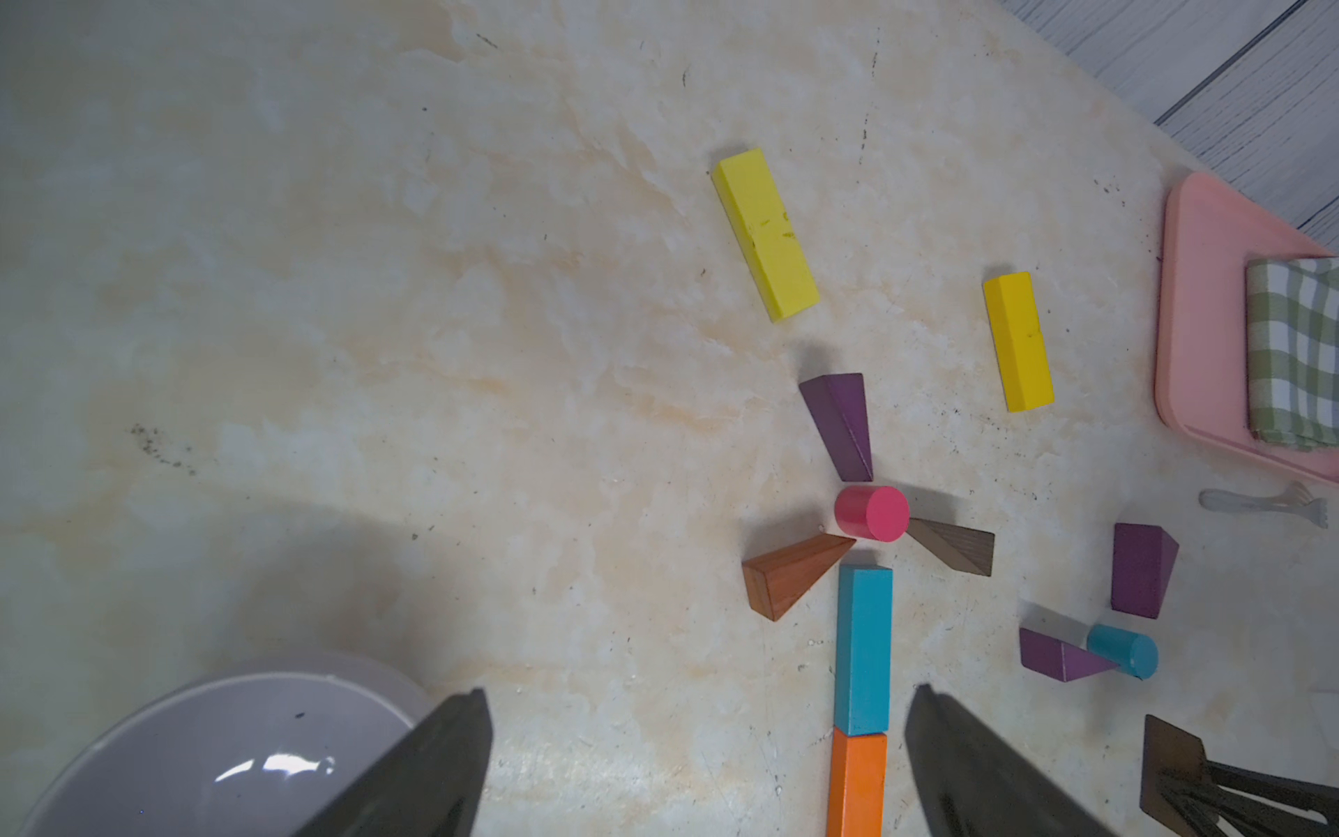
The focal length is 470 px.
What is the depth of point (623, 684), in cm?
24.3
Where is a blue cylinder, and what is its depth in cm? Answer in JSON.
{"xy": [1113, 643], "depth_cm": 33.6}
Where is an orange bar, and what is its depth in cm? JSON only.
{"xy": [858, 754], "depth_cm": 27.2}
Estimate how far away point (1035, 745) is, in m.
0.331
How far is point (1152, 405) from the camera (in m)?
0.391
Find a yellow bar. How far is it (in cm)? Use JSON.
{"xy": [741, 176], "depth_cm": 26.6}
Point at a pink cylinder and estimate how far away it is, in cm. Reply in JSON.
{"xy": [872, 510], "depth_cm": 26.3}
